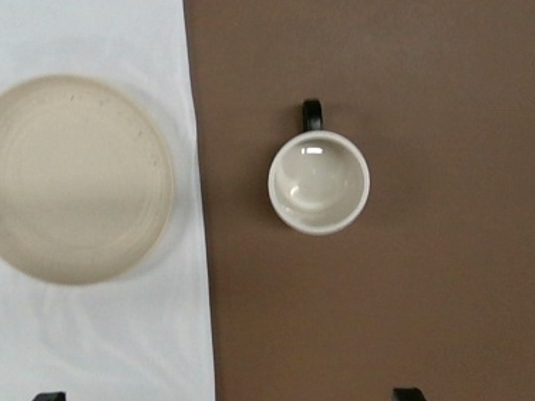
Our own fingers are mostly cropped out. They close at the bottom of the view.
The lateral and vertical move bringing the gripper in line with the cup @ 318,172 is 70 millimeters right and 39 millimeters up.
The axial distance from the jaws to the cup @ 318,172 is 437 millimeters.
